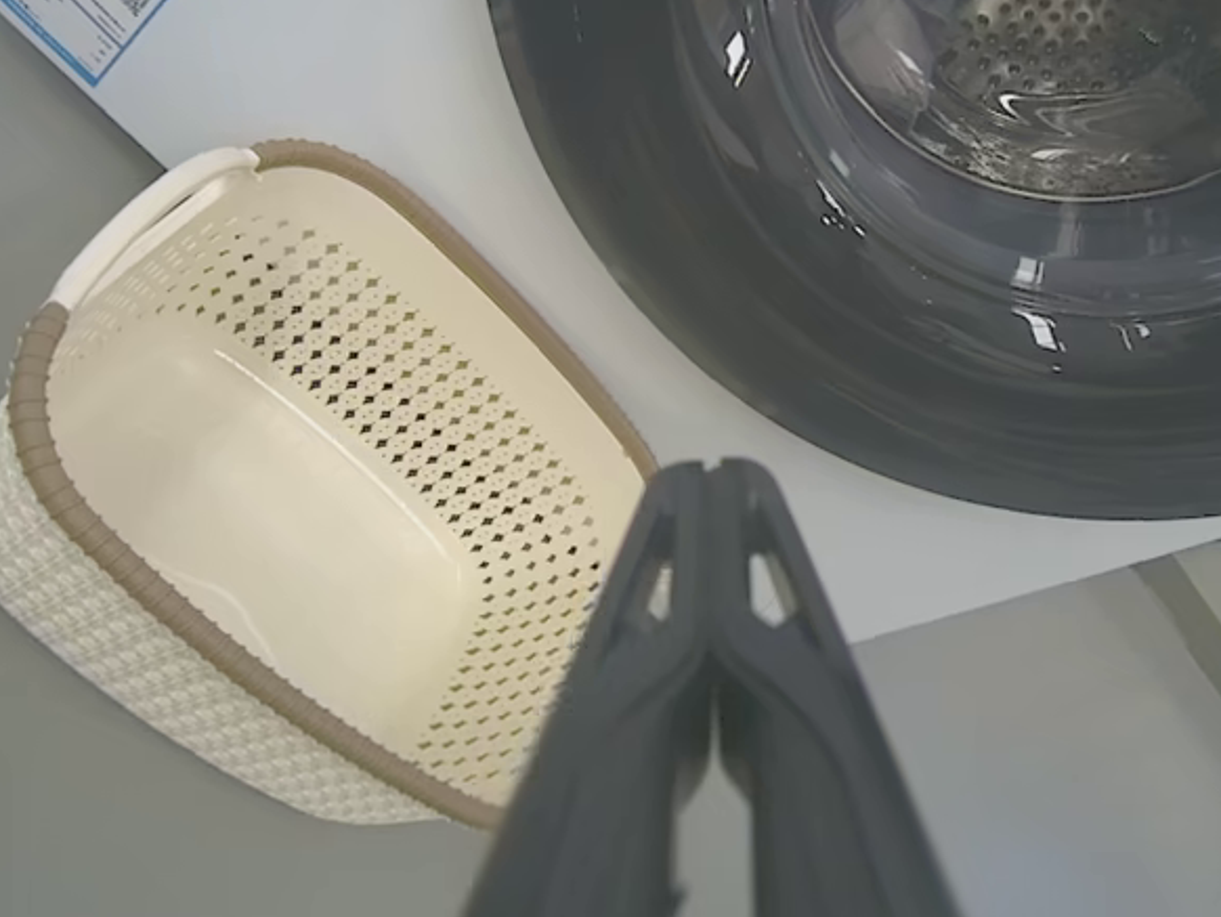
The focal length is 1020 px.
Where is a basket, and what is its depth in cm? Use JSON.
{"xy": [307, 473], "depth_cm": 52.8}
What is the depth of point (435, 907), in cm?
47.0
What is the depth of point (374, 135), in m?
0.466
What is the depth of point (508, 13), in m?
0.377
